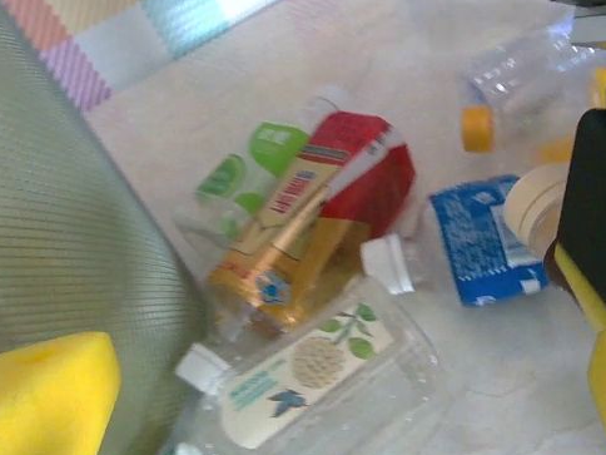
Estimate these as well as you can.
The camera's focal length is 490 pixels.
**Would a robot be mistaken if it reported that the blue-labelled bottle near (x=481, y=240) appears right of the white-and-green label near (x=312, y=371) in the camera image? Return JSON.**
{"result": "no"}

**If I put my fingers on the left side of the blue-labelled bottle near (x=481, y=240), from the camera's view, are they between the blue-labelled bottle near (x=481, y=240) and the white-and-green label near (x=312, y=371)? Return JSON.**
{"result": "yes"}

